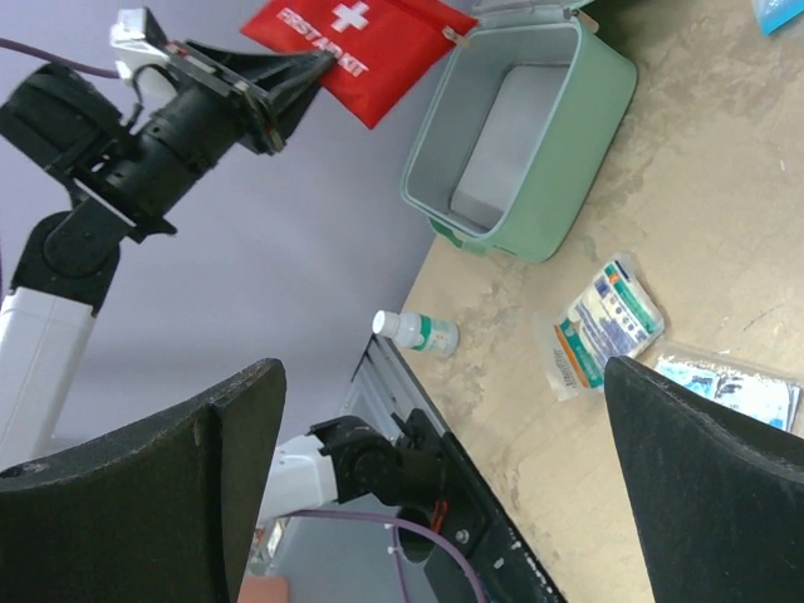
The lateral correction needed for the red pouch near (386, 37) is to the left.
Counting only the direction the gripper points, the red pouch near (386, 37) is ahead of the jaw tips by 398 mm.
